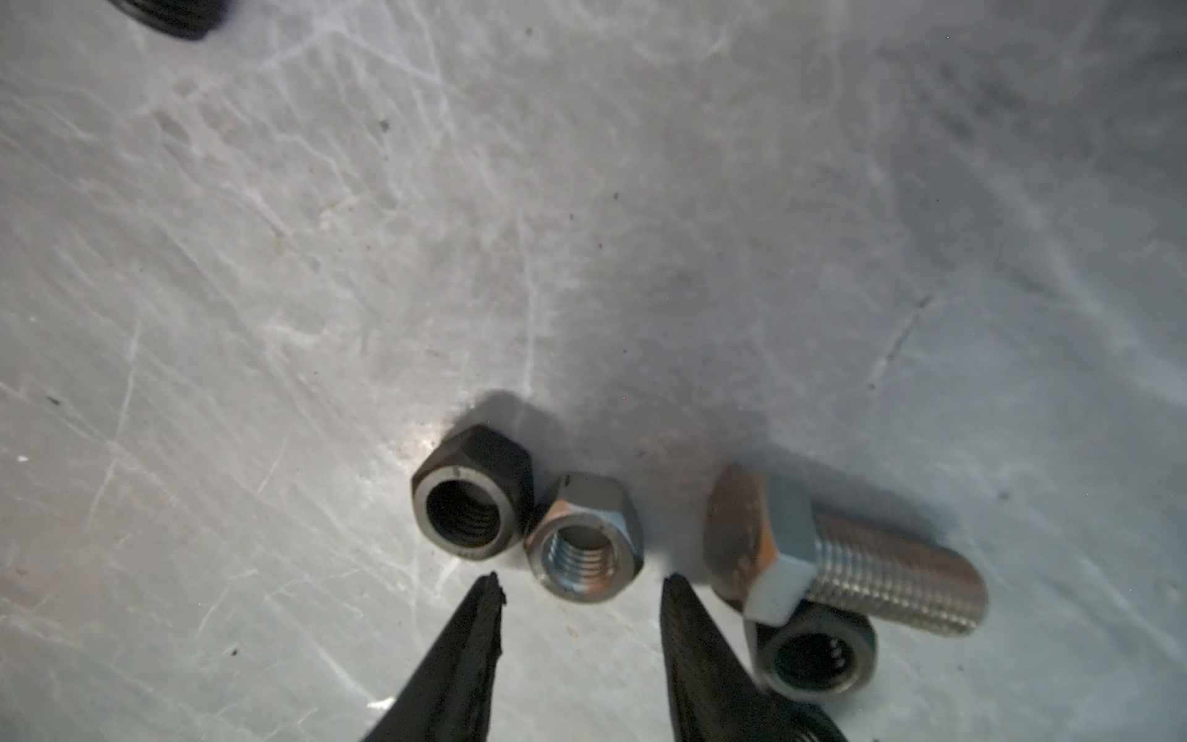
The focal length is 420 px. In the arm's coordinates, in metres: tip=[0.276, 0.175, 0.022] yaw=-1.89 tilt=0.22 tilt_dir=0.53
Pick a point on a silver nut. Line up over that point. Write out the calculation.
Silver nut: at (583, 547)
Spot straight below the gripper: (576, 599)
Gap right in the image ≈ 0.000 m
Gap up in the image ≈ 0.006 m
Image right, in the arm's axes = (cos(yaw), sin(yaw)) = (cos(-1.89), sin(-1.89)) = (-0.314, -0.949)
Image up, in the arm's axes = (-sin(yaw), cos(yaw)) = (0.949, -0.314)
Move = gap right × image right + gap up × image up = 0.000 × (-0.314, -0.949) + 0.006 × (0.949, -0.314) = (0.006, -0.002) m
Target = tip + move = (0.276, 0.175) + (0.006, -0.002) = (0.282, 0.173) m
Distance to move = √(0.006² + (-0.002)²) = 0.006 m
Lined up before the move (within 0.02 m)? 0.006 < 0.02, so yes
